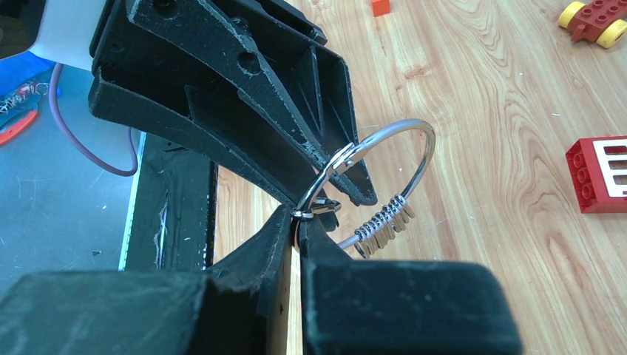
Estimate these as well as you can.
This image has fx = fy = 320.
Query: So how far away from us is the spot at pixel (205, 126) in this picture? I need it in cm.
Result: Approximately 14.1 cm
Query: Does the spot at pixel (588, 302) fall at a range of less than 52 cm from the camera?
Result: Yep
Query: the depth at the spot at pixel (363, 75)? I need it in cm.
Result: Approximately 43.5 cm
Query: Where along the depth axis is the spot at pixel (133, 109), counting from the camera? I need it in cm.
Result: Approximately 13.3 cm
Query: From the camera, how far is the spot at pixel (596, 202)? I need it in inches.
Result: Approximately 10.8 in
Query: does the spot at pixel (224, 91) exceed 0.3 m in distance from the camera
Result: Nope
